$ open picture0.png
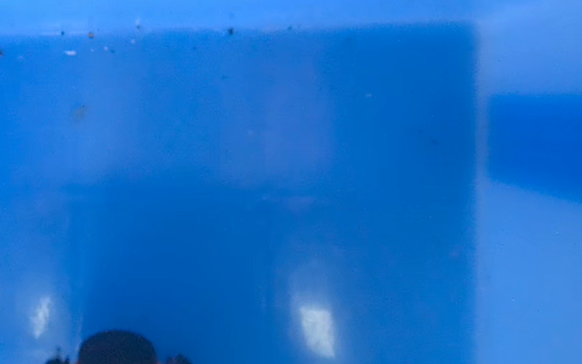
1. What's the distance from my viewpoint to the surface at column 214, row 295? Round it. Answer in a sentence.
The camera depth at the surface at column 214, row 295 is 11 cm.
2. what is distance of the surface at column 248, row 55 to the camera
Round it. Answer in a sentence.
The surface at column 248, row 55 has a depth from the camera of 10 cm.
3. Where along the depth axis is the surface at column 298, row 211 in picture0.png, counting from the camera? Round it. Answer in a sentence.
The distance from the camera to the surface at column 298, row 211 in picture0.png is 11 cm.
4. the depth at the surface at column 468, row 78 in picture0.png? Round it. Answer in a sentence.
Along the camera's viewing axis, the surface at column 468, row 78 in picture0.png is 11 cm out.
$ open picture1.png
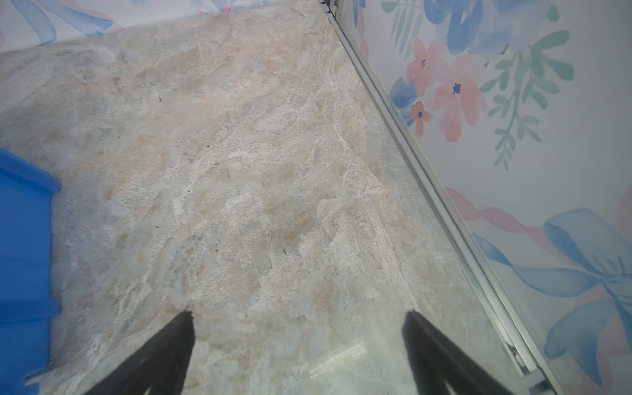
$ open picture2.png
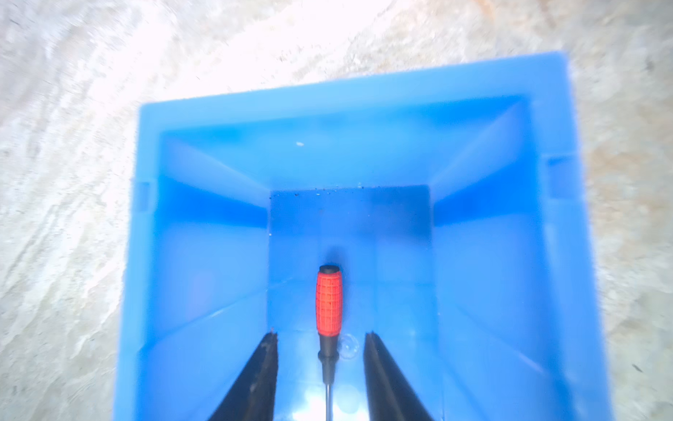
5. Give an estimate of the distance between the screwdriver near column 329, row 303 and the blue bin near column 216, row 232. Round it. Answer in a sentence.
distance from the screwdriver near column 329, row 303 to the blue bin near column 216, row 232 is roughly 8 cm
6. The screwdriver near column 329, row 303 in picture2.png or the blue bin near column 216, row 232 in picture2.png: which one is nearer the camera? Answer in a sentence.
Measured from the camera, the closer of the screwdriver near column 329, row 303 in picture2.png and the blue bin near column 216, row 232 in picture2.png is the blue bin.
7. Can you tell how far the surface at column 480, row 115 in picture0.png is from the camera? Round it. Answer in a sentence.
The distance between the lens and the surface at column 480, row 115 in picture0.png is 11 cm.
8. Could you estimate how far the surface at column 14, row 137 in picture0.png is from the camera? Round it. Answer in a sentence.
Relative to the camera, the surface at column 14, row 137 in picture0.png sits at a depth of 9 cm.
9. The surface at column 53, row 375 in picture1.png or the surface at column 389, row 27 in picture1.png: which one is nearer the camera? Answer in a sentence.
Of the surface at column 389, row 27 in picture1.png and the surface at column 53, row 375 in picture1.png, the one nearer the lens is the surface at column 53, row 375 in picture1.png.
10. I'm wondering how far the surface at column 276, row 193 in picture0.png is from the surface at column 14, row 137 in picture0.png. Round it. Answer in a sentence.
The actual distance between the surface at column 14, row 137 in picture0.png and the surface at column 276, row 193 in picture0.png is close to 6 cm.
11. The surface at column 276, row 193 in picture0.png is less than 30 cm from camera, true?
Yes
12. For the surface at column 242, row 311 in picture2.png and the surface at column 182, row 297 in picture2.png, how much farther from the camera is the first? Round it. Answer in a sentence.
From the camera, the surface at column 242, row 311 in picture2.png is more distant than the surface at column 182, row 297 in picture2.png by 5 cm.
